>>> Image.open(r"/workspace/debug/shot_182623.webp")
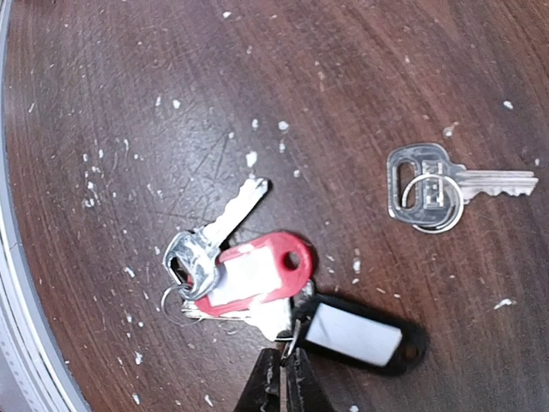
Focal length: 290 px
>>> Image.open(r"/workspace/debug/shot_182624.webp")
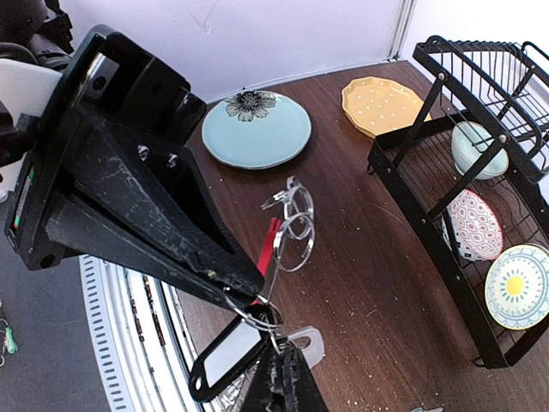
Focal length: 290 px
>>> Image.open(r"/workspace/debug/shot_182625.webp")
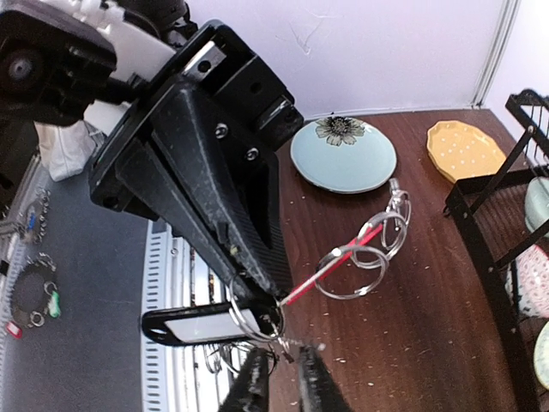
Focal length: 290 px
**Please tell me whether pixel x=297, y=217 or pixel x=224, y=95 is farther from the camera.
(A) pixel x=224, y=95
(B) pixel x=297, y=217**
(B)

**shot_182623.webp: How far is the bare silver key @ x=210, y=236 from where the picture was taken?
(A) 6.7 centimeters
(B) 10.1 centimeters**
(B)

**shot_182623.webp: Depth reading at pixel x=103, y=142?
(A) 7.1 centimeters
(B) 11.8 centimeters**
(B)

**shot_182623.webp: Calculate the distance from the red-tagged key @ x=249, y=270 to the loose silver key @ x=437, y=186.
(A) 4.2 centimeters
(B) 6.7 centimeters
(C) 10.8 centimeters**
(B)

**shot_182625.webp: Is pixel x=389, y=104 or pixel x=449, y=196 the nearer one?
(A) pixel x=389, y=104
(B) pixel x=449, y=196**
(B)

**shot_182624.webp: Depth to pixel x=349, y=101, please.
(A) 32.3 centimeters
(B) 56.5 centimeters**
(B)

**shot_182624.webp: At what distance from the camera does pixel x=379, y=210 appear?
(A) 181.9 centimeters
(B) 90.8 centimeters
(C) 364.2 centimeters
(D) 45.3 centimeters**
(D)

